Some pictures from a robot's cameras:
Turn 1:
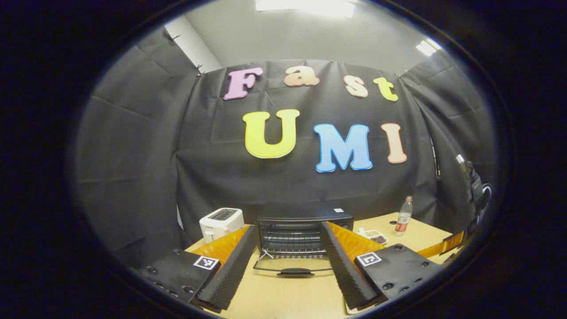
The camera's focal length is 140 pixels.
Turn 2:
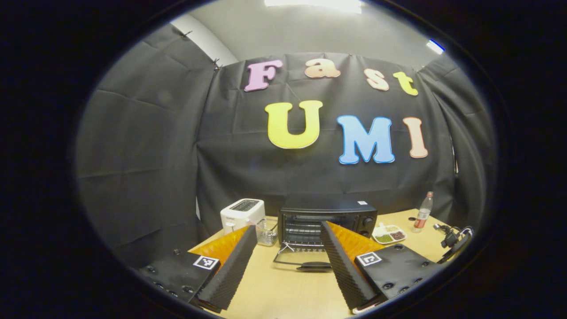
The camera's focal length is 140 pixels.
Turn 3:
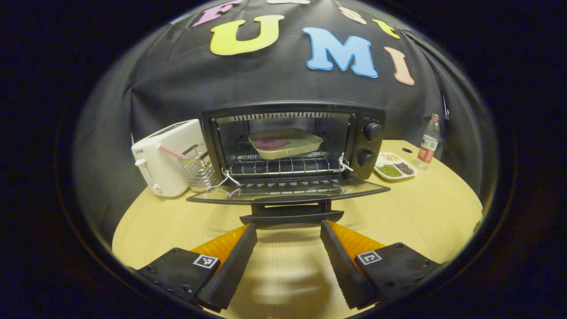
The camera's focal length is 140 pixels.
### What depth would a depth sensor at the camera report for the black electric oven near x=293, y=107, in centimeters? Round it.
21 centimeters

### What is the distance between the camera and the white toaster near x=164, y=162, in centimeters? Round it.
24 centimeters

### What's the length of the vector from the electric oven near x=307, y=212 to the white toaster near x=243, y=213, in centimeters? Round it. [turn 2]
24 centimeters

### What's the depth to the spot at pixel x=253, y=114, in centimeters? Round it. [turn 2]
88 centimeters

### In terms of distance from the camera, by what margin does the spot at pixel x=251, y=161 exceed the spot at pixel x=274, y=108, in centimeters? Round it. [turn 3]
14 centimeters

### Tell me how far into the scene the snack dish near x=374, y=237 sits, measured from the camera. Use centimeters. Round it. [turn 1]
47 centimeters

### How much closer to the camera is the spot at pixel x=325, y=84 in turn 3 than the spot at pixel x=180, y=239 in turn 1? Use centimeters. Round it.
17 centimeters

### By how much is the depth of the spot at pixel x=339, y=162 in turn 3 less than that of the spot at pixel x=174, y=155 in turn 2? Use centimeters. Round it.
40 centimeters

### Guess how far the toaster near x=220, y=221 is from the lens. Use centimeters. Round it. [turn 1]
47 centimeters

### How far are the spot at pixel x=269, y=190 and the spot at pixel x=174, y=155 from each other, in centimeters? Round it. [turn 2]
66 centimeters

